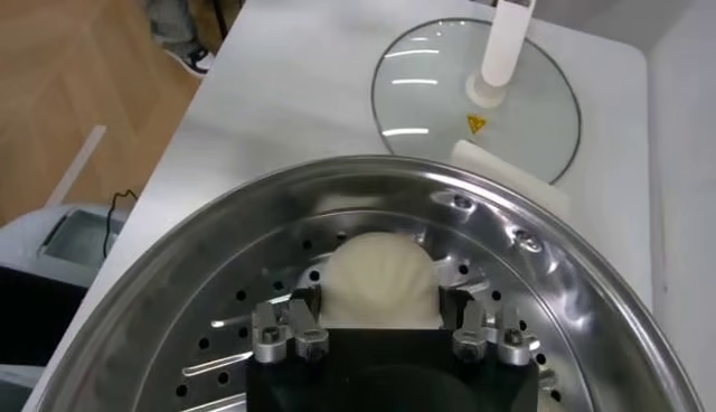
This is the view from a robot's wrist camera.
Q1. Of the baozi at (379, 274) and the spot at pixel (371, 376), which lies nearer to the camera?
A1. spot at pixel (371, 376)

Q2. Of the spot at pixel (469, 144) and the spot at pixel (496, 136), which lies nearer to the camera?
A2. spot at pixel (469, 144)

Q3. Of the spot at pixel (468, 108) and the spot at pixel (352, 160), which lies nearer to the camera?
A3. spot at pixel (352, 160)

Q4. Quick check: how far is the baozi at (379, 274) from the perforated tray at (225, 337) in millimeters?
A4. 104

